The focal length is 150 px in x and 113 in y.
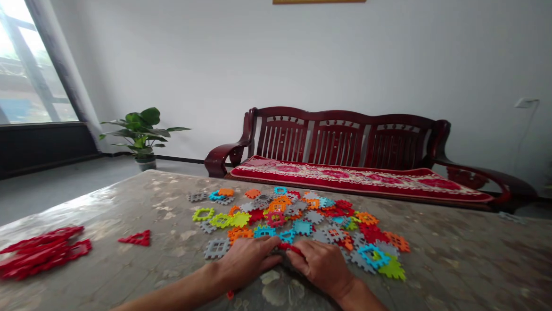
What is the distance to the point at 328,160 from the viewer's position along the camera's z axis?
1.372 meters

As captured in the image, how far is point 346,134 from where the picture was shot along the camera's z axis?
4.330ft

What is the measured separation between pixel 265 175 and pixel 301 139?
61.8 centimetres

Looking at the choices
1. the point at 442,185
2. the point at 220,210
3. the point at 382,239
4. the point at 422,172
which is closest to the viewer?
the point at 382,239

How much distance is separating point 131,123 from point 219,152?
3.784ft

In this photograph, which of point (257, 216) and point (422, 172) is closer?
point (257, 216)

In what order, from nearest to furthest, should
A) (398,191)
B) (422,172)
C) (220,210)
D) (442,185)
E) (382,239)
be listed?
1. (382,239)
2. (220,210)
3. (398,191)
4. (442,185)
5. (422,172)

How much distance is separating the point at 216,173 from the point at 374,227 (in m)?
0.873

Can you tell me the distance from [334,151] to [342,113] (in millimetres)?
458

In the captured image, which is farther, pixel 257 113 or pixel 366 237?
pixel 257 113

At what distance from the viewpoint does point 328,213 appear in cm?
48.9

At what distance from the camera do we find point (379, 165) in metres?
1.323

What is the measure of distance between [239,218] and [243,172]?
574mm

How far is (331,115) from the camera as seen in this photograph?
1281mm

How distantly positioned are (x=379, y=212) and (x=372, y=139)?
1.021 m

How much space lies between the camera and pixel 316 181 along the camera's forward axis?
91.6cm

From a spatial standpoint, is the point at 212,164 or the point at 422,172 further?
the point at 422,172

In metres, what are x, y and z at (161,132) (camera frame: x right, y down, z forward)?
(-1.042, -0.282, 1.393)

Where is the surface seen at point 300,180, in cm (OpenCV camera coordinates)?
(15.0, 20.4, 93.1)

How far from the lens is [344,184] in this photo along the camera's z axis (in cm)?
91.6

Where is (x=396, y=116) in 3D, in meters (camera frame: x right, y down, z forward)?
(1.057, -0.452, 1.225)

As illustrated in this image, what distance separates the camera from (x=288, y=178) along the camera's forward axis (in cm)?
95.8

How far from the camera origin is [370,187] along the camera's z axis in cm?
89.4
